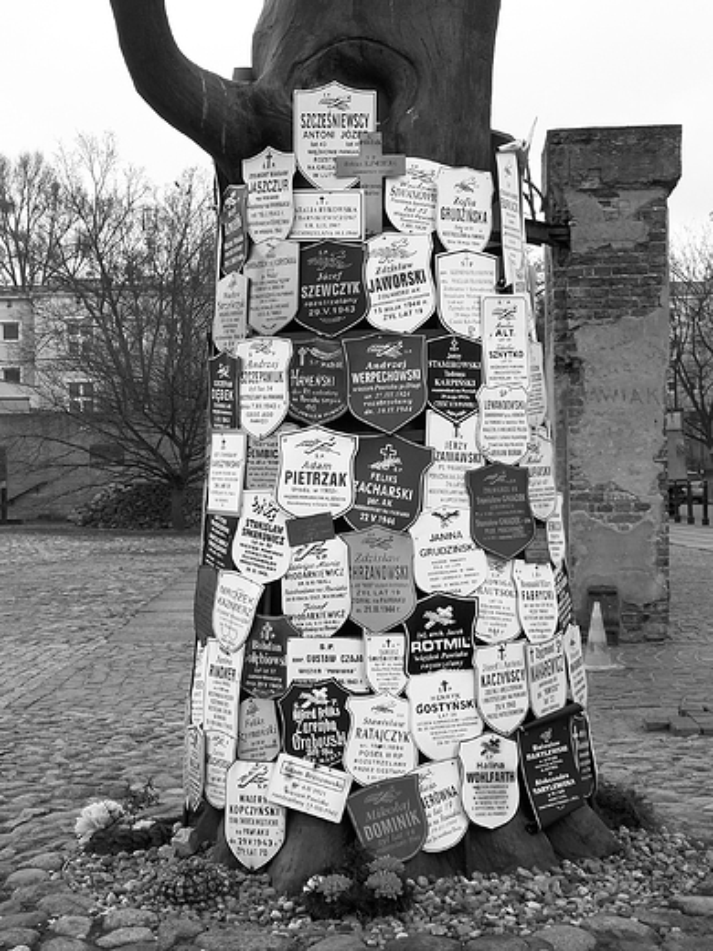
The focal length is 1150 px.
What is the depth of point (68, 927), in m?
3.521
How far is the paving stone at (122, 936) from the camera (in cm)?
340.6
